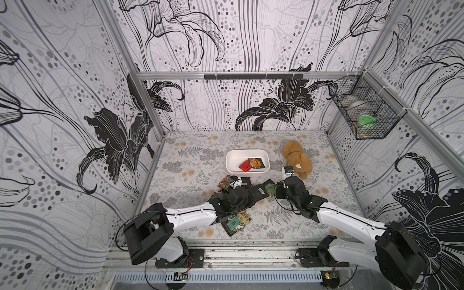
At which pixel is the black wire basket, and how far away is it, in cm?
(368, 109), 81.1 cm
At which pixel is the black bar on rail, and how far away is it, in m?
(288, 77), 0.925 m
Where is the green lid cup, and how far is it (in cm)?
(365, 125), 72.9 cm
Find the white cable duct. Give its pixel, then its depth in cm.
(121, 277), 71.9 cm
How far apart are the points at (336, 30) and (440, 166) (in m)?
0.67
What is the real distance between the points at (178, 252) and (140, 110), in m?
0.78
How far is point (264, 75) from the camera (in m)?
0.92
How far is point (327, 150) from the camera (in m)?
1.14
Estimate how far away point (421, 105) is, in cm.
65.8
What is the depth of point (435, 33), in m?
0.61
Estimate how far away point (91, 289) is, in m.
0.69
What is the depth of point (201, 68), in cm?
93.1
